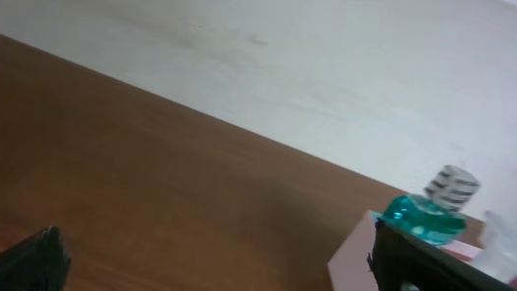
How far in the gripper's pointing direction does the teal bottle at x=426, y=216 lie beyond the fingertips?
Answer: About 15.9 centimeters.
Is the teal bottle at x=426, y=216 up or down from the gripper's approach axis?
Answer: Move down.
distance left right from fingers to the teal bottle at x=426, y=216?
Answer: 19.3 centimeters right, roughly.
